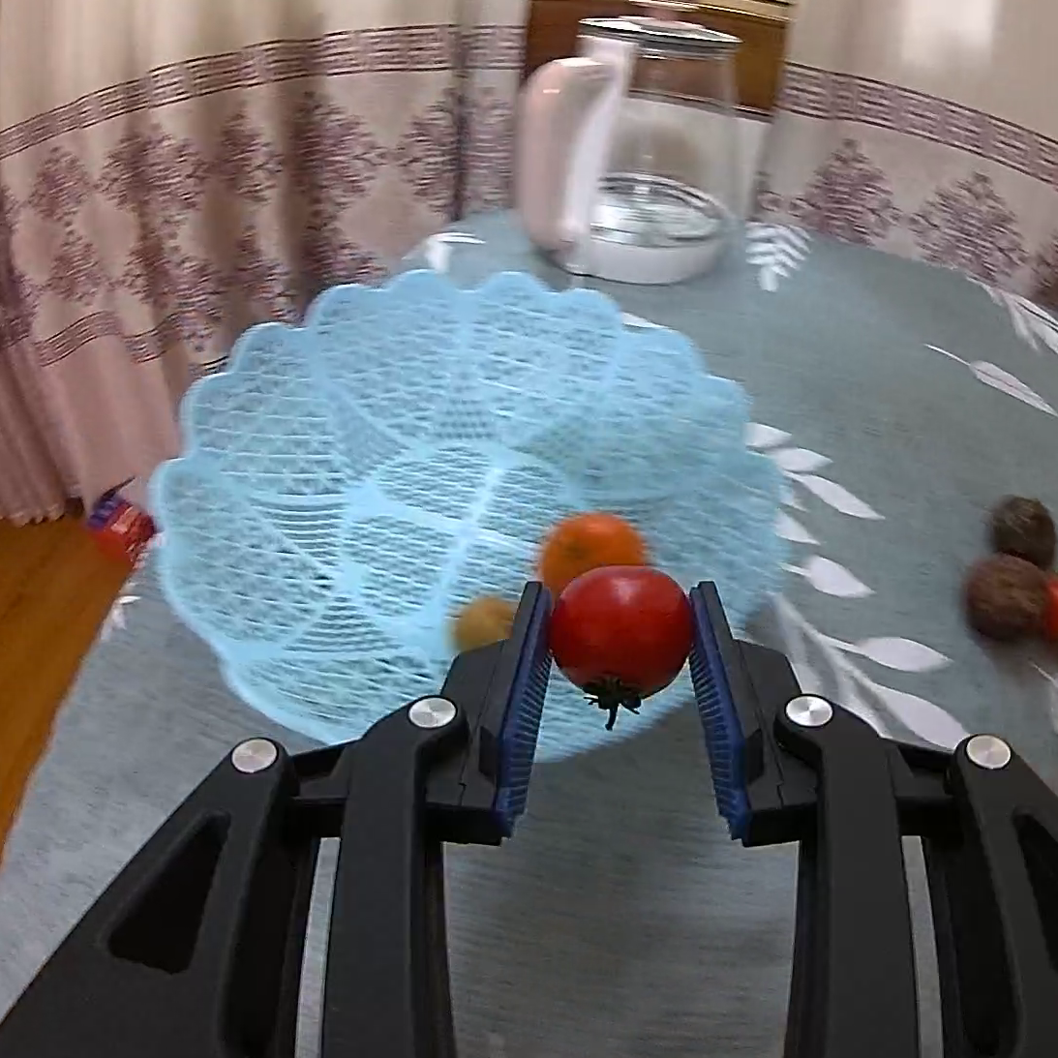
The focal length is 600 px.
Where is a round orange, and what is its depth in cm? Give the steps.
Position in the image: (586, 541)
Edge pixels: (538, 564), (636, 531)
Span in pixels = sqrt((636 - 538)**2 + (564 - 531)**2) = 103 px
True span ~ 3.5 cm
Depth = focal length * true span / span in pixels = 600 * 3.5 / 103 = 20.4 cm
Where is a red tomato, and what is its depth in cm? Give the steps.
Position in the image: (619, 637)
Edge pixels: (566, 675), (679, 586)
Span in pixels = sqrt((679 - 566)**2 + (675 - 586)**2) = 144 px
True span ~ 2.8 cm
Depth = focal length * true span / span in pixels = 600 * 2.8 / 144 = 11.7 cm
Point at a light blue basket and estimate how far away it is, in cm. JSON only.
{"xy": [381, 462], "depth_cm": 24.6}
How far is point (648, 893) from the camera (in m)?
0.137
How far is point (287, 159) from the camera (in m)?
0.546
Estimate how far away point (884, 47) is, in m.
0.447
